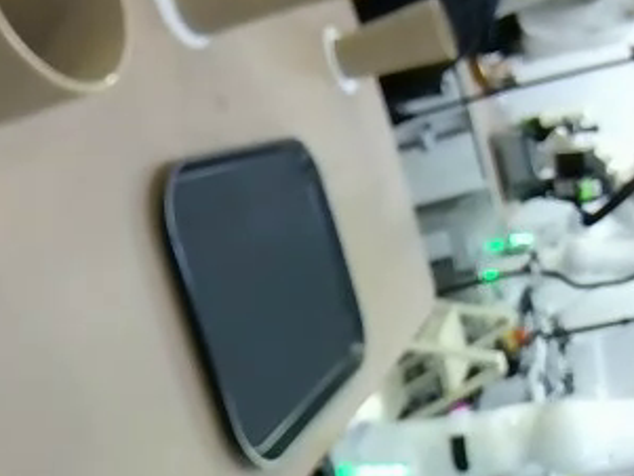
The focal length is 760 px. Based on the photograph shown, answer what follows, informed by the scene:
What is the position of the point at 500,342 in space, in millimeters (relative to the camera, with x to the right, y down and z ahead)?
(598, 327, 2427)

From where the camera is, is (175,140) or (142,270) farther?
(175,140)

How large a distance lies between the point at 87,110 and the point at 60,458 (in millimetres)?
242

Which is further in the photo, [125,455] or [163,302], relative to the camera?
[163,302]

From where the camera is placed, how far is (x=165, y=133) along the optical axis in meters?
0.61

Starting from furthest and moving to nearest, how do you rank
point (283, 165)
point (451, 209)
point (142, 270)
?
1. point (451, 209)
2. point (283, 165)
3. point (142, 270)

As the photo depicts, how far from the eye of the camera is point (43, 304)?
17.15 inches

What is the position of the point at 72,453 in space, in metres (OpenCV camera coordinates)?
(-0.145, 0.126, 0.425)

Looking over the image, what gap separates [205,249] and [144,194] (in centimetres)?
8.0

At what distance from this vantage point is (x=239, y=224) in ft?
2.25

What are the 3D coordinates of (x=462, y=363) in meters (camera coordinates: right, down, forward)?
(0.435, 0.364, 2.228)

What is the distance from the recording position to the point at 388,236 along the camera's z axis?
1.10 metres

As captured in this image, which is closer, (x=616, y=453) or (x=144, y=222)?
(x=144, y=222)

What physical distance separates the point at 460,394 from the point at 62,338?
183.4 centimetres

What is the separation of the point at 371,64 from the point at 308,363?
1.516 feet

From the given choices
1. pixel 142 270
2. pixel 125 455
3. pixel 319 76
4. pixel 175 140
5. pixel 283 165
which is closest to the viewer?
pixel 125 455

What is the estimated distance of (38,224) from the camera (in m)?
0.45

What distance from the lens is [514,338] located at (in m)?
2.49

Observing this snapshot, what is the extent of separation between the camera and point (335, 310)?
0.86 metres

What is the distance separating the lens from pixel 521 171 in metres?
2.35

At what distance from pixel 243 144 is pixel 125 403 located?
32.7cm

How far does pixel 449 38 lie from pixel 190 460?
0.70m

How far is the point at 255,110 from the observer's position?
78.1 cm
